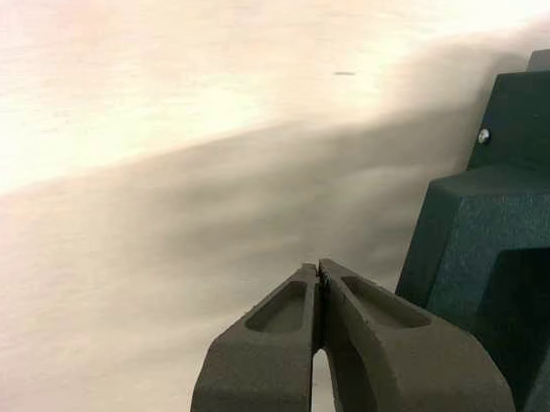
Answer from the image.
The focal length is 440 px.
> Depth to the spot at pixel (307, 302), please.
105 millimetres.
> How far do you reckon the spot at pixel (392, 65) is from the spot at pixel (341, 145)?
39 millimetres.
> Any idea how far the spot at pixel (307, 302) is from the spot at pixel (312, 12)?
121 millimetres.
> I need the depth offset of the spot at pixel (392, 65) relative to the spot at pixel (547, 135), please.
46 millimetres.
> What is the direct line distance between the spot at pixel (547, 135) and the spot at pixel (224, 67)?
119 millimetres.
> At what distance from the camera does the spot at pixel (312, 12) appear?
172 millimetres.
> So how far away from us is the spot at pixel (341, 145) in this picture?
186 millimetres.
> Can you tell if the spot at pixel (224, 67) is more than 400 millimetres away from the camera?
Nope.
